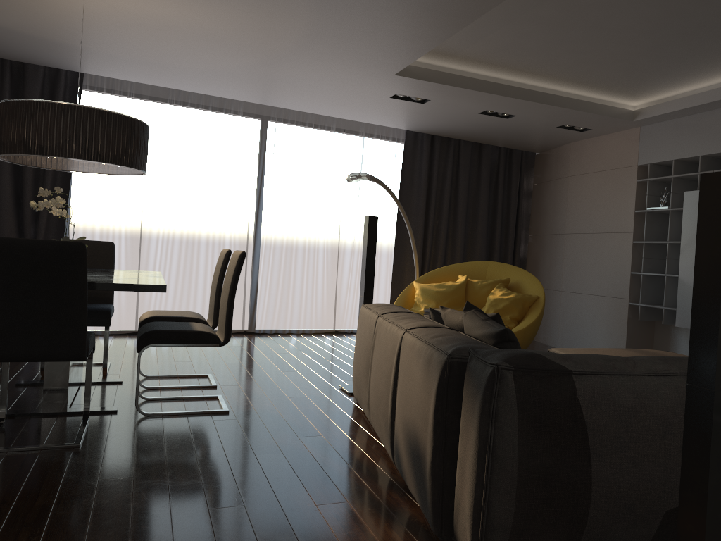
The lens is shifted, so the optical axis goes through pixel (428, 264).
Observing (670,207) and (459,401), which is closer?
(459,401)

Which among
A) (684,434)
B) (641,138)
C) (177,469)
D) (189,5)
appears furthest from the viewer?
(641,138)

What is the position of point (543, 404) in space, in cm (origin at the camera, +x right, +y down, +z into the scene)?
(35, 43, 190)

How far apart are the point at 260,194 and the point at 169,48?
2407 mm

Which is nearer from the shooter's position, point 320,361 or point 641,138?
point 320,361

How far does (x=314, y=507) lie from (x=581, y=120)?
503 centimetres

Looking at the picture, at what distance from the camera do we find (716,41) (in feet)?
14.7

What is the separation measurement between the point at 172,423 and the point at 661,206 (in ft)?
16.0

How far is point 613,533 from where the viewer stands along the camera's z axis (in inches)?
76.2

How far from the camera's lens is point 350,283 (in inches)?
301

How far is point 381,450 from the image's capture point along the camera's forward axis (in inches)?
124

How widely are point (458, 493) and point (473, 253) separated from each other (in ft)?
20.3

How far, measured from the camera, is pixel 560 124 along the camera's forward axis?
259 inches

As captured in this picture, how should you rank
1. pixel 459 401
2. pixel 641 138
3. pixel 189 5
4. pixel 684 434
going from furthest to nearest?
pixel 641 138
pixel 189 5
pixel 459 401
pixel 684 434

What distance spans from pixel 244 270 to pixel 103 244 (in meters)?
2.19

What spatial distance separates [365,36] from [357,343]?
83.2 inches

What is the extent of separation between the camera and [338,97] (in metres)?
6.04

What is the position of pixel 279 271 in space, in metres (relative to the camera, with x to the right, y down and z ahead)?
(-1.72, 0.08, 7.14)

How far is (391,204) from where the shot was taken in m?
7.80

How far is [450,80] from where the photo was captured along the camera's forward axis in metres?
5.39

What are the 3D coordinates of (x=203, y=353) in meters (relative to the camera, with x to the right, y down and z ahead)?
(-2.05, 0.81, 5.64)

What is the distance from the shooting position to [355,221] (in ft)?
24.8

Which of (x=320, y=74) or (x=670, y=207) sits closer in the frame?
(x=320, y=74)
